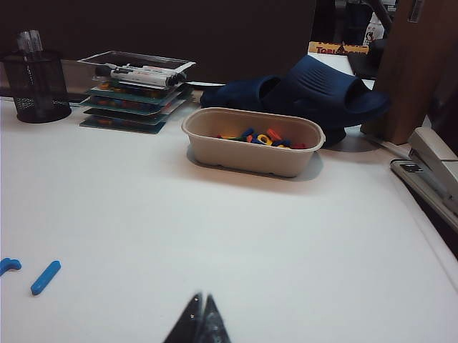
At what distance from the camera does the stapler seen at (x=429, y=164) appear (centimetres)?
It's 40.0 centimetres away.
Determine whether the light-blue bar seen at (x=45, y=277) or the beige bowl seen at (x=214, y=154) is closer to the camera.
The light-blue bar is nearer.
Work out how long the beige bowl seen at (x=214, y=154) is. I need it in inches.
My estimate is 6.6 inches.
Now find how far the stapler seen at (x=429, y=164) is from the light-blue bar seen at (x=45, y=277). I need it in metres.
approx 0.426 metres
